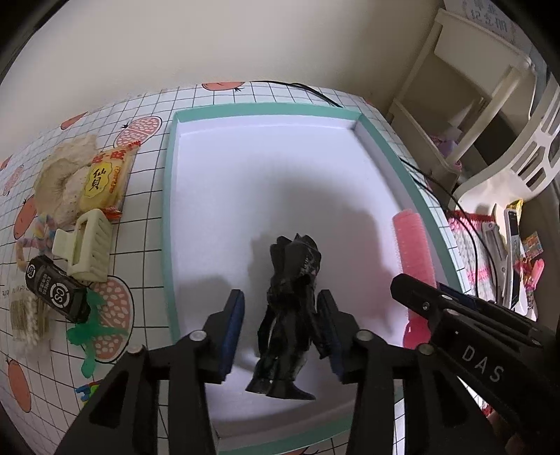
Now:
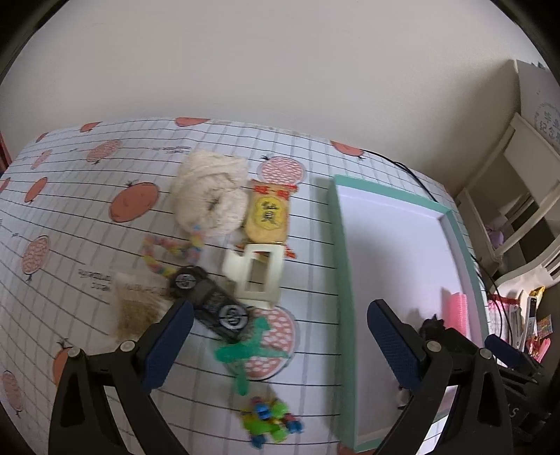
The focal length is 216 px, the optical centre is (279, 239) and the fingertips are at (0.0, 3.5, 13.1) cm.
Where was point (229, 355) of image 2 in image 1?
[75, 337]
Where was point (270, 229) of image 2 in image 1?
[94, 196]
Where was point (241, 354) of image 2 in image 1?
[85, 334]
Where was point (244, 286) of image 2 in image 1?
[71, 262]
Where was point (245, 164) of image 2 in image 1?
[85, 141]
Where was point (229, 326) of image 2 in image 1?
[58, 305]
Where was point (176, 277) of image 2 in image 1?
[27, 269]
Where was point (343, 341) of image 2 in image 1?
[168, 309]
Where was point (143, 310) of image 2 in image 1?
[19, 306]
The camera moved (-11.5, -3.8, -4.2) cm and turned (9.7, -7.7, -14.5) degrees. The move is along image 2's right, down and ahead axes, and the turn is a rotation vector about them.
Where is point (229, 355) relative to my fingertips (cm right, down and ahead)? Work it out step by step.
In image 1: (75, 337)
Lens distortion: too large to triangulate
Depth by eye ≈ 14.5 cm
Right of the camera ≈ -3.8 cm
Down from the camera ≈ 8.9 cm
From the fingertips = (right, down, depth) - fingertips = (-3.8, 8.9, 14.5) - (0.0, 3.5, 13.1) = (-3.8, 5.4, 1.4) cm
Would the fingertips close on that exact spot? no
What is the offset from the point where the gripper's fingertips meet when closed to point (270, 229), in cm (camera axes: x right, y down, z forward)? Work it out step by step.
In image 1: (94, 196)
Lens distortion: too large to triangulate
Depth by eye ≈ 19.4 cm
Right of the camera = (x - centre x) · depth / focal length = (270 - 279) · 19.4 / 216 = -0.8 cm
Down from the camera = (y - centre y) · depth / focal length = (229 - 239) · 19.4 / 216 = -0.9 cm
From the fingertips = (right, down, depth) - fingertips = (-0.8, -0.9, 19.4) - (0.0, 3.5, 13.1) = (-0.8, -4.4, 6.3) cm
Would the fingertips close on that exact spot? no
